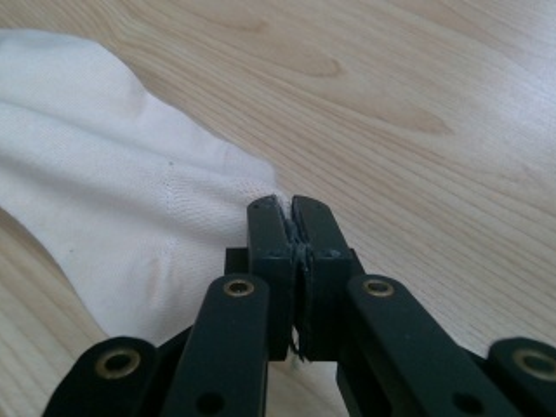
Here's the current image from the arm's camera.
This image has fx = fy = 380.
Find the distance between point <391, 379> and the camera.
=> 55 millimetres
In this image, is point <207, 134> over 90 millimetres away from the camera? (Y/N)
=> Y
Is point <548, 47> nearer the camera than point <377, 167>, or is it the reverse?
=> Point <377, 167>
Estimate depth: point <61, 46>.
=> 128 millimetres
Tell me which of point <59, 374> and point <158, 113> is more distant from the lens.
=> Point <158, 113>
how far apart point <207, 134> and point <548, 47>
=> 155 millimetres
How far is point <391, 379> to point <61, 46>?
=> 144 millimetres
